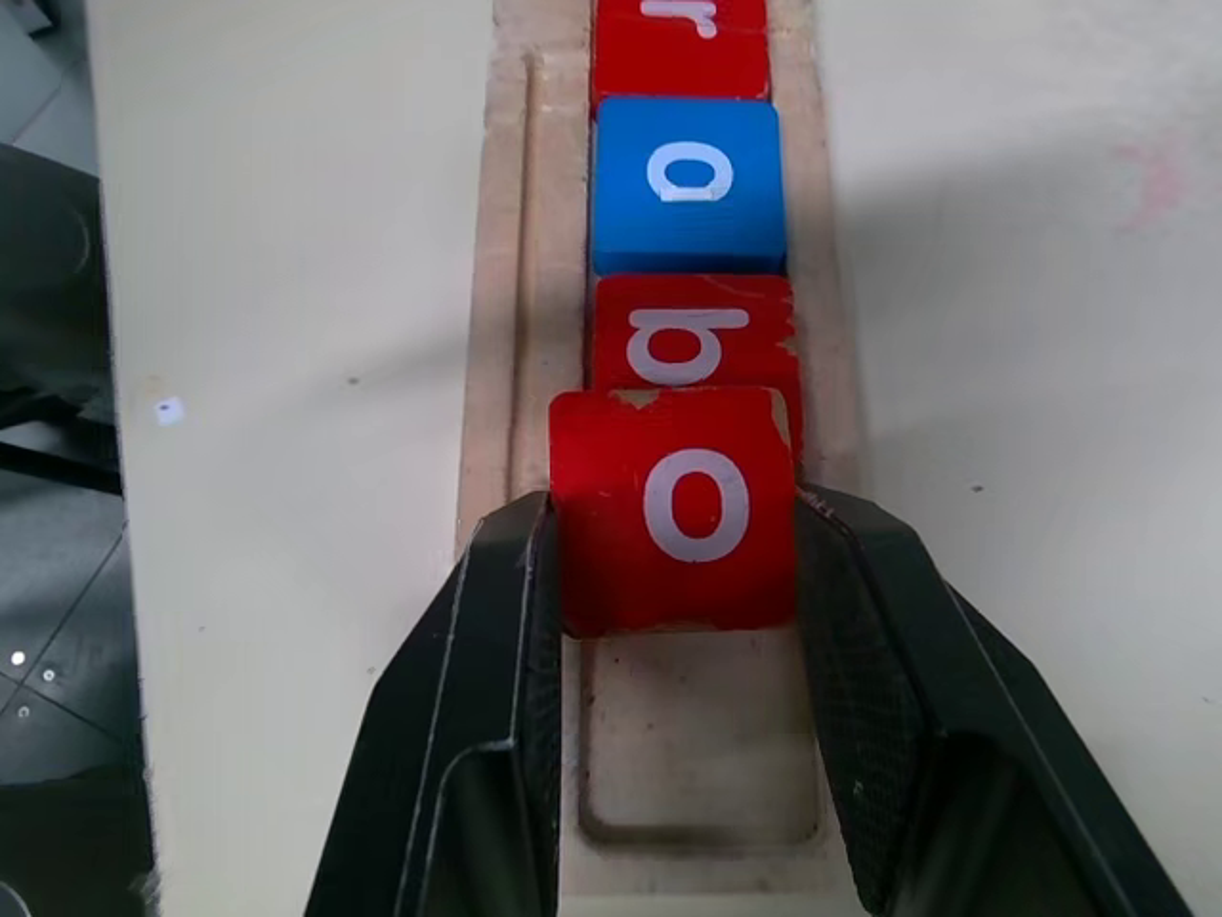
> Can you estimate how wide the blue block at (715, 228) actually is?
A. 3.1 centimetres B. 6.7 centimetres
A. 3.1 centimetres
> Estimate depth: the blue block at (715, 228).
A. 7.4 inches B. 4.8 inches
B. 4.8 inches
